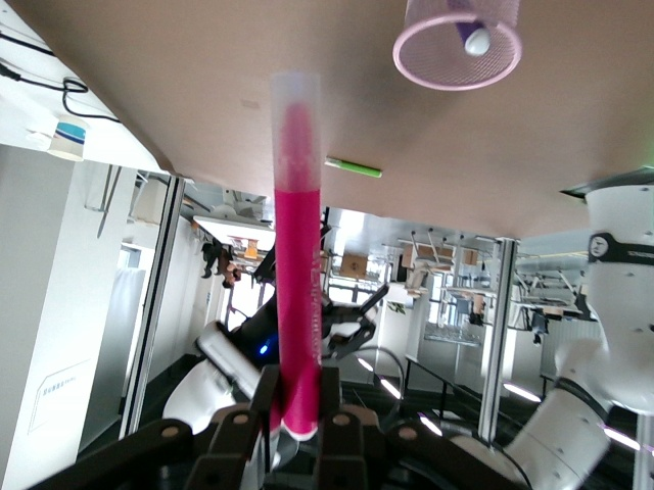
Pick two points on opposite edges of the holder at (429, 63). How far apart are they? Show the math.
True size ≈ 8.4 cm
Edge pixels: (394, 45), (521, 45)
Apparent size = 521 − 394 = 127 px
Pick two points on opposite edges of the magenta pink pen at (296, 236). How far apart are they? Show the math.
True size ≈ 12.5 cm
Edge pixels: (296, 438), (297, 72)
Apparent size = √((297 − 296)² + (438 − 72)²) = 366 px
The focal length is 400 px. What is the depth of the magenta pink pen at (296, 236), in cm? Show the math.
Depth = focal length × true size ÷ apparent size = 400 × 12.5 ÷ 366 = 13.7 cm
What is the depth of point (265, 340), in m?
0.329
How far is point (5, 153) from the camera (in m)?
2.265
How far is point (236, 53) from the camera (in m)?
0.499
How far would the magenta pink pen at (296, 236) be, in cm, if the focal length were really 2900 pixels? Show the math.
Depth = focal length × true size ÷ apparent size = 2900 × 12.5 ÷ 366 = 99.0 cm
